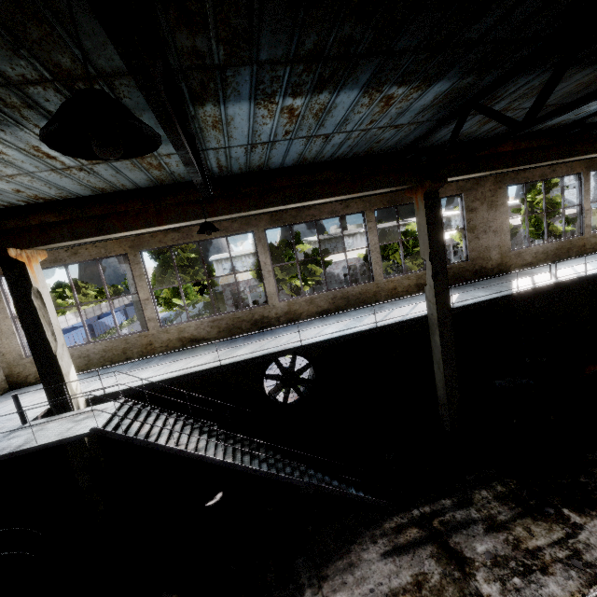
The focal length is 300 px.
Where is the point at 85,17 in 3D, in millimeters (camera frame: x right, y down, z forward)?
(-2372, -3130, 3322)

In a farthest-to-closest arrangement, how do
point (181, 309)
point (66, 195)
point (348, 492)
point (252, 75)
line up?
point (181, 309) > point (66, 195) > point (348, 492) > point (252, 75)

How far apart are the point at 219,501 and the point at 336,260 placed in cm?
2724

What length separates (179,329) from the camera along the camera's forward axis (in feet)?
33.3

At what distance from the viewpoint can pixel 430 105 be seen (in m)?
7.50

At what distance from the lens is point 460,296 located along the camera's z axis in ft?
34.2

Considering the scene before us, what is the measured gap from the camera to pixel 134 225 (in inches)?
265

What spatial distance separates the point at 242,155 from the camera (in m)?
8.34

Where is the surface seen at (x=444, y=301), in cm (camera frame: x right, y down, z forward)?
(415, 9, 849)

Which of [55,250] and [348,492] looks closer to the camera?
[348,492]

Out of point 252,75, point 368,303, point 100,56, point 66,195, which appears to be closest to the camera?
point 100,56

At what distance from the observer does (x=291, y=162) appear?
985 cm

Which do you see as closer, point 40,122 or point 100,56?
point 100,56

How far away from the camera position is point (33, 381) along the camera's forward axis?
31.2 feet

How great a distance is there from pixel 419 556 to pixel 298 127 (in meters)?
9.94

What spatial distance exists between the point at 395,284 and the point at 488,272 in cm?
414

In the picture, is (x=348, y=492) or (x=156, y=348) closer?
(x=348, y=492)

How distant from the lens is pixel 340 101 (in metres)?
6.36

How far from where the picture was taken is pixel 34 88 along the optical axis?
4.24 m

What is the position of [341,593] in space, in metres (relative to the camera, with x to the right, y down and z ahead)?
(0.85, 5.80, 5.86)

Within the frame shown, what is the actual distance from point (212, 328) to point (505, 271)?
11.9m

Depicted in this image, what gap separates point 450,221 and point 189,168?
7232 cm

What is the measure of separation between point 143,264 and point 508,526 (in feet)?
38.9
